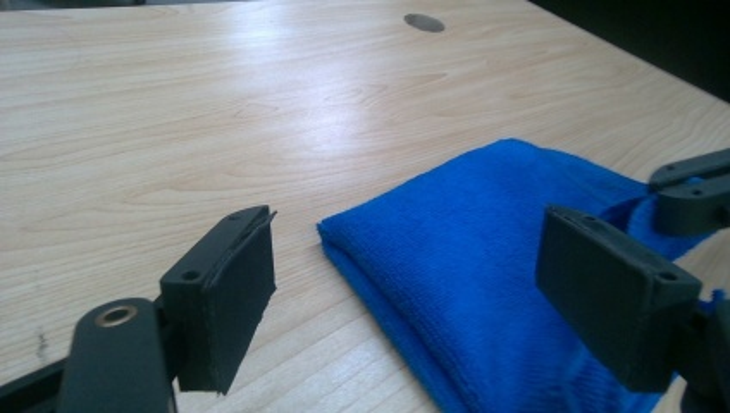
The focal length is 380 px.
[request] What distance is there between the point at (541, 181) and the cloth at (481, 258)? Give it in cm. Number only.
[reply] 7.7
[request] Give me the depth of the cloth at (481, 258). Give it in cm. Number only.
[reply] 18.0
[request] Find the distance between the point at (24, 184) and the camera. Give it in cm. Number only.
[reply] 18.5
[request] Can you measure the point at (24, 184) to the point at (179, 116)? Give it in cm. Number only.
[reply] 8.9
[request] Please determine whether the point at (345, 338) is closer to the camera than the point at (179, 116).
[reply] yes
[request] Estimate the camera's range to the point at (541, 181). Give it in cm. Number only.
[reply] 22.3
